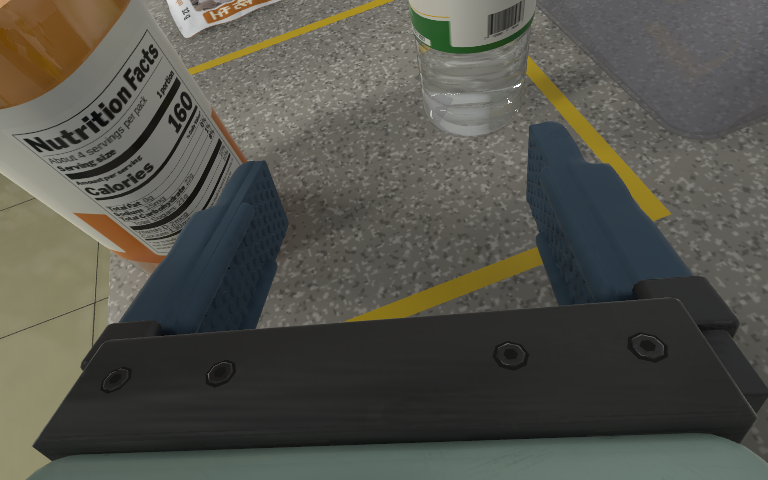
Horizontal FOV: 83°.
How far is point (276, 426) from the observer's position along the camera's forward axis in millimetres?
58

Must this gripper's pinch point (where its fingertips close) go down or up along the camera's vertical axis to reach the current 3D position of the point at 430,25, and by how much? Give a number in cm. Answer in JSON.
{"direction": "up", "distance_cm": 8.4}

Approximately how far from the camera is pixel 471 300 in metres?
0.216

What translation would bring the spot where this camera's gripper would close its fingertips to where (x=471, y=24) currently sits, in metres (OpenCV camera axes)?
(0.036, -0.080, 0.052)

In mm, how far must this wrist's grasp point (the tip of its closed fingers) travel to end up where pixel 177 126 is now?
101

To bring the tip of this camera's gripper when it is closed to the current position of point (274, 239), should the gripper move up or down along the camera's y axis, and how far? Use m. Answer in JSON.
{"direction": "down", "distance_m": 0.021}

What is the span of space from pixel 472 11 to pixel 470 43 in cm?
1.6

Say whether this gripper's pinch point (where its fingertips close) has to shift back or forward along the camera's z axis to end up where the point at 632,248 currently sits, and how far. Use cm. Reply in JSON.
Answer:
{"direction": "back", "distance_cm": 6.7}

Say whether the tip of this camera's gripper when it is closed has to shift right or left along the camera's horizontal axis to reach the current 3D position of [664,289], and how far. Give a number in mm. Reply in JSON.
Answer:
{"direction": "right", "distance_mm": 44}

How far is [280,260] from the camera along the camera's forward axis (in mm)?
249

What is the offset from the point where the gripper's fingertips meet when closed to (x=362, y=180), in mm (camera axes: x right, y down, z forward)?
(-18, -15, 118)

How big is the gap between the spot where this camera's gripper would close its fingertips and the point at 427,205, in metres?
0.101

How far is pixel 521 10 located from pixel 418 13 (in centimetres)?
4.9

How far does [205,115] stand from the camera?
0.201 meters

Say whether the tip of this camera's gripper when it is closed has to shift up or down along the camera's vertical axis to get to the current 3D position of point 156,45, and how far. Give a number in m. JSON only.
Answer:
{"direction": "up", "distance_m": 0.055}

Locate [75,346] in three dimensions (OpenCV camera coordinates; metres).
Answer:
(-0.944, 0.326, 1.326)

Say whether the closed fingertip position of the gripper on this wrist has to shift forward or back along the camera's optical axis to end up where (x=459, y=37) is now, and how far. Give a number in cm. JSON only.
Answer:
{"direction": "forward", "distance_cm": 5.9}

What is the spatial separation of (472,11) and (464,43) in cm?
1.7

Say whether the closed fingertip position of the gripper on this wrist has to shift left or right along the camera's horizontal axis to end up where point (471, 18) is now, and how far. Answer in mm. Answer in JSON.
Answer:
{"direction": "right", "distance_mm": 36}

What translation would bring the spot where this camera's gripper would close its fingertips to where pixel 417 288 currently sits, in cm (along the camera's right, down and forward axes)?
(1.3, 4.7, 7.3)
